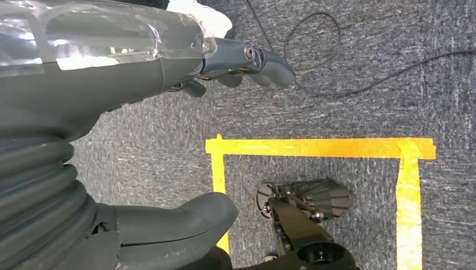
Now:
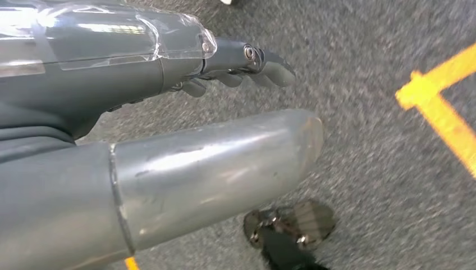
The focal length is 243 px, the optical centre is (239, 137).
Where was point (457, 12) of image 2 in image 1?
out of view
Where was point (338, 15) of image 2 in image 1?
out of view
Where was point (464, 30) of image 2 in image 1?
out of view
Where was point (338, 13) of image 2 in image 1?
out of view
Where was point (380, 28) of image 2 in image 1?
out of view
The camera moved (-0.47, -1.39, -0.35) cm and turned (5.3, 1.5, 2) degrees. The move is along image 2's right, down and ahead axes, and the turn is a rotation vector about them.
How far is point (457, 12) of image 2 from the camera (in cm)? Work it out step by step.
In image 1: out of view, so can't triangulate
Depth by eye: about 39.7 cm
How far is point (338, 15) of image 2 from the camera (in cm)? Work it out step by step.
In image 1: out of view, so can't triangulate
Depth by eye: about 46.9 cm
